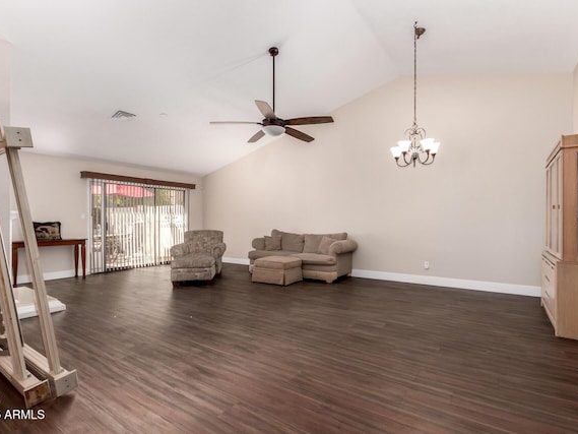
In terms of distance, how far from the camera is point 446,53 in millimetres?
4482

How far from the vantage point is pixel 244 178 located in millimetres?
8034

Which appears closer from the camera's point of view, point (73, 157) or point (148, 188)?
point (73, 157)

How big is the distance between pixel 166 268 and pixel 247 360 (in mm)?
5273

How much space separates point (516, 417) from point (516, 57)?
4.43 metres

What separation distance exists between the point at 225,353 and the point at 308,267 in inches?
128

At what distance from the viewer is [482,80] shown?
16.2ft

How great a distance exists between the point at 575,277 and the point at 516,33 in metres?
2.80

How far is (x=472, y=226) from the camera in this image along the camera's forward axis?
5.03m

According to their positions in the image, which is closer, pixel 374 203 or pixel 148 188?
pixel 374 203

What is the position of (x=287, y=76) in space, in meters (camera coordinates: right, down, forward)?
(-0.01, -2.17, 4.96)

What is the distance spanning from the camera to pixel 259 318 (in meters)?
3.62

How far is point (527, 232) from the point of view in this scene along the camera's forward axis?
463 cm

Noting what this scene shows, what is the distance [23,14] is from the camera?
306 centimetres

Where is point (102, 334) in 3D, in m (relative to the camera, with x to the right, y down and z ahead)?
(-1.79, 1.13, 3.13)

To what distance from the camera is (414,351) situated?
270 cm

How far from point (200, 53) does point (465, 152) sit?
4213 millimetres

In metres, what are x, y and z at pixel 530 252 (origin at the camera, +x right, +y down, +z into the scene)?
(3.56, 0.52, 4.62)

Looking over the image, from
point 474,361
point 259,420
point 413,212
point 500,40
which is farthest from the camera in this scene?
point 413,212

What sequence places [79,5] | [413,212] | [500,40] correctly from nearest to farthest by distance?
1. [79,5]
2. [500,40]
3. [413,212]

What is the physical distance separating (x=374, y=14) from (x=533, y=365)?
13.3 feet

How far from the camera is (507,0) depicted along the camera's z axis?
3.14 meters

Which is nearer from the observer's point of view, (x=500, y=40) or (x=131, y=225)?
(x=500, y=40)
